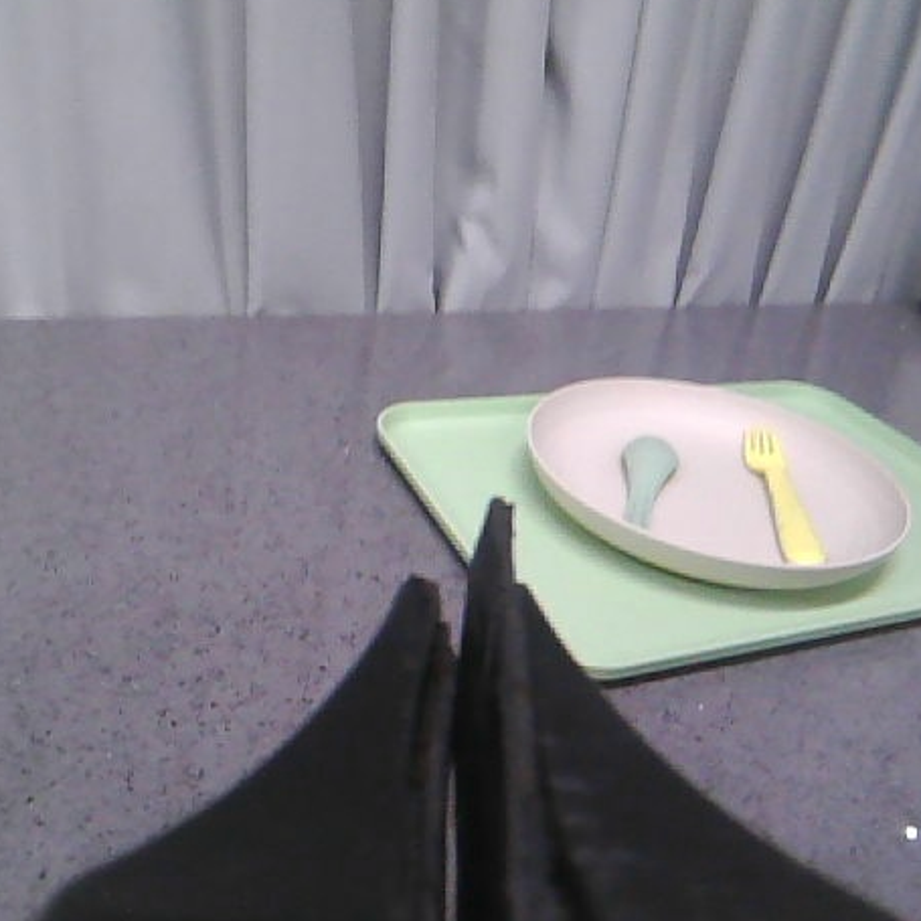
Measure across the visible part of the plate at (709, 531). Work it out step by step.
Real size: about 21.5 cm
Edge pixels: (528, 430), (901, 540)
Size in pixels = sqrt((901 - 528)^2 + (540 - 430)^2) = 389 px
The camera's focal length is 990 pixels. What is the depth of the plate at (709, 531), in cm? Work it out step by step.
Depth = focal length * real size / size in pixels = 990 * 21.5 / 389 = 54.7 cm
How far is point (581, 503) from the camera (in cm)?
52.1
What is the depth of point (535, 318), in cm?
88.6
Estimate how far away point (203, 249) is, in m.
0.757
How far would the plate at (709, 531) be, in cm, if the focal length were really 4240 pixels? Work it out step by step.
Depth = focal length * real size / size in pixels = 4240 * 21.5 / 389 = 234.3 cm
